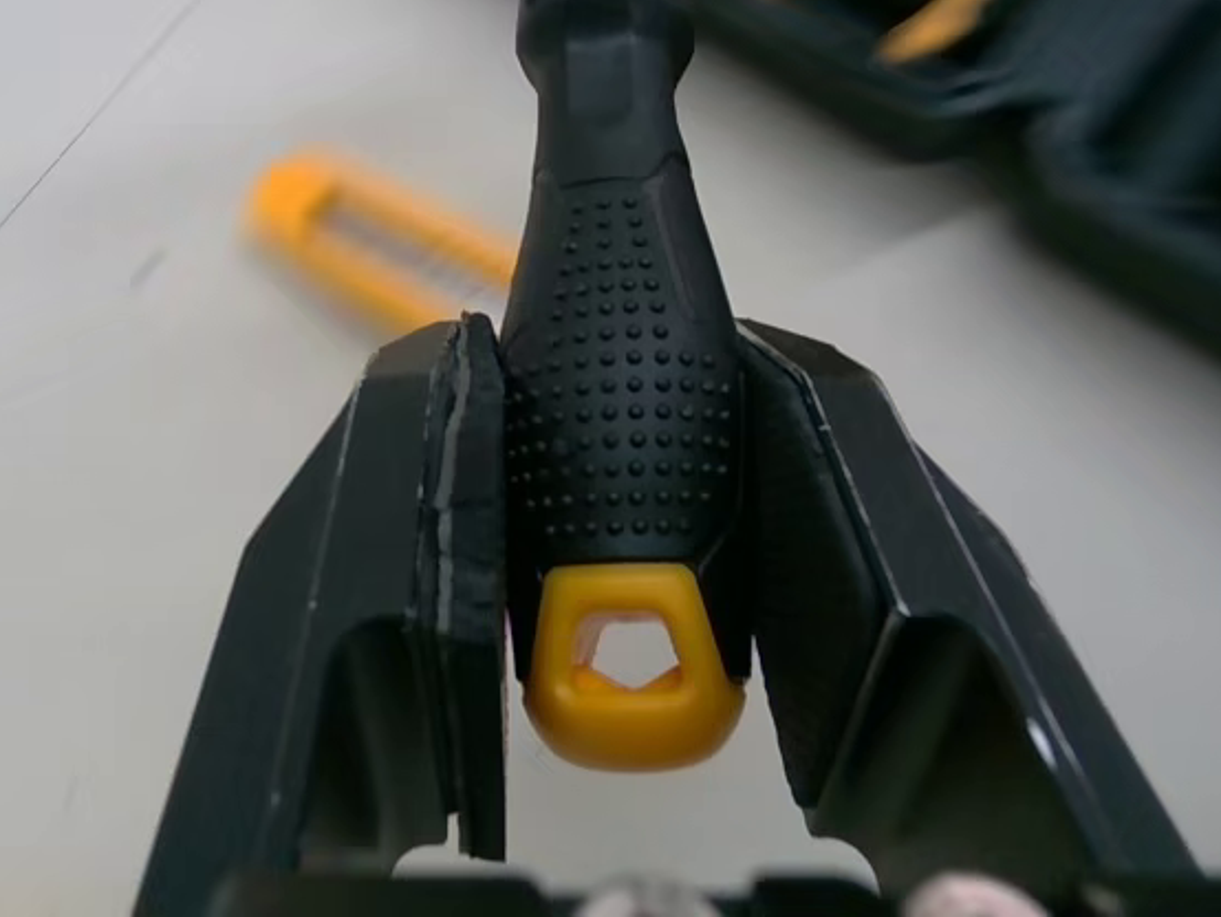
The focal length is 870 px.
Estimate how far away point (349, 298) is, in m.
0.220
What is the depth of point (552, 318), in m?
0.082
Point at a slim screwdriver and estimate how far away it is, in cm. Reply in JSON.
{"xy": [624, 404], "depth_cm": 7.6}
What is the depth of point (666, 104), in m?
0.093
